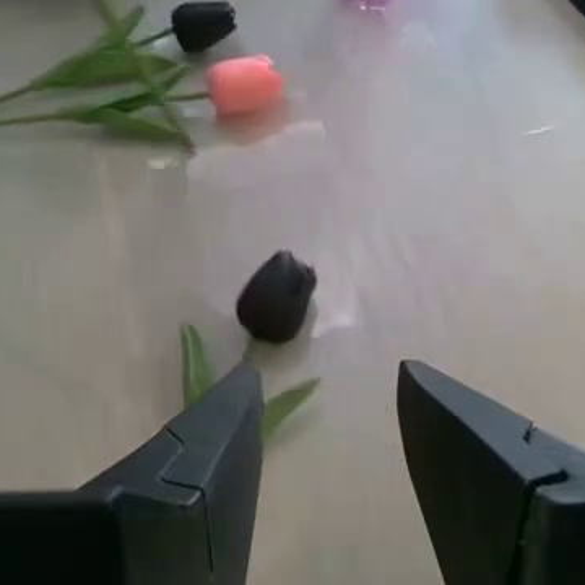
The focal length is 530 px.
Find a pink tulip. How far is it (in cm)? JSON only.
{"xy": [246, 83], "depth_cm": 33.7}
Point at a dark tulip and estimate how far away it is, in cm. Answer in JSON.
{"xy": [283, 283], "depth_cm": 26.0}
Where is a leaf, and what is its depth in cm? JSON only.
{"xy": [283, 405], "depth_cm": 25.8}
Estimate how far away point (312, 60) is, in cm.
37.7
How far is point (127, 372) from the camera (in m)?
0.273
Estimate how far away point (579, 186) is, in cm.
31.5
